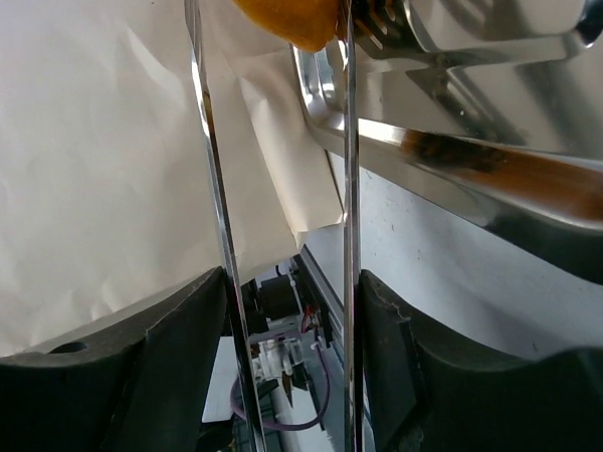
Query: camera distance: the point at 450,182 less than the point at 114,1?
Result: Yes.
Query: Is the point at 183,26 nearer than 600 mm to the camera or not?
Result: Yes.
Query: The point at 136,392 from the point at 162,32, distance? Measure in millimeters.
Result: Between the point at 136,392 and the point at 162,32, the distance is 240 mm.
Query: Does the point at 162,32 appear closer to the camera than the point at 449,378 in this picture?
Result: No.
